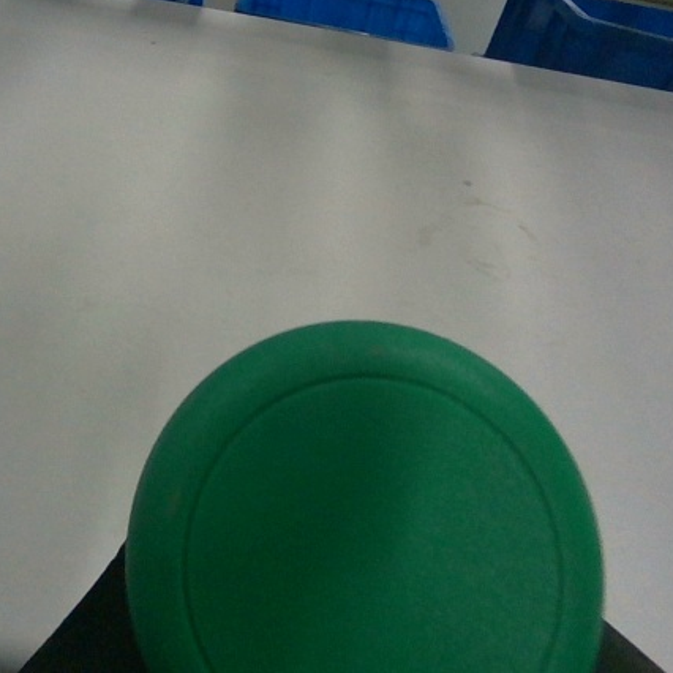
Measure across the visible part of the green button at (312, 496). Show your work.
Actual size ≈ 5.2 cm
Edges: (135, 496), (590, 496)
Apparent size = 590 - 135 = 455 px
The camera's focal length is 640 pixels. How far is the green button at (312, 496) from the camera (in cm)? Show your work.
Depth = focal length × actual size / apparent size = 640 × 5.2 / 455 = 7.3 cm
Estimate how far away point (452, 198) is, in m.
0.415
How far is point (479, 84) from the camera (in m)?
0.504
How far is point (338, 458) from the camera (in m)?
0.069
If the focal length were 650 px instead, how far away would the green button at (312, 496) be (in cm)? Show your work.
Depth = focal length × actual size / apparent size = 650 × 5.2 / 455 = 7.4 cm
